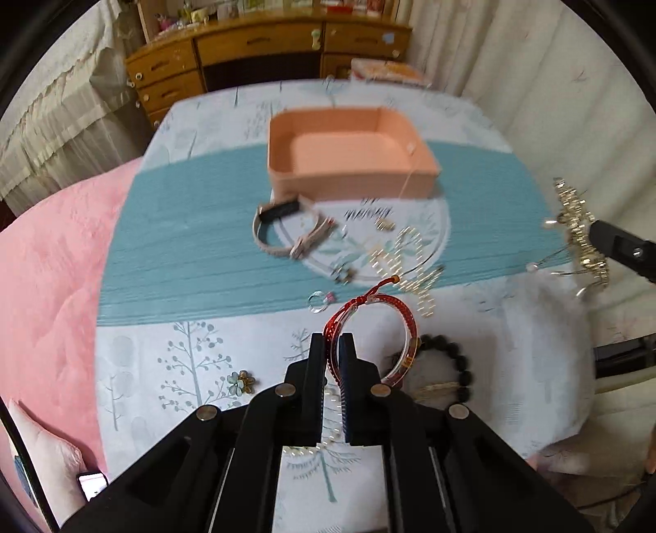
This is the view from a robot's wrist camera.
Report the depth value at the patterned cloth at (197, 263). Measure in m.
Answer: about 0.232m
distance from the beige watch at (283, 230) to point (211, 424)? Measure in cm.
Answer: about 20.9cm
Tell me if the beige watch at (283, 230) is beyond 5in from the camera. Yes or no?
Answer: yes
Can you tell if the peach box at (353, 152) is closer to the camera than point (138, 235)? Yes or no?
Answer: no
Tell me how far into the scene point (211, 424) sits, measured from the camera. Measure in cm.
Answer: about 6.2cm
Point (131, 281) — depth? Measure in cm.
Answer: about 22.0cm
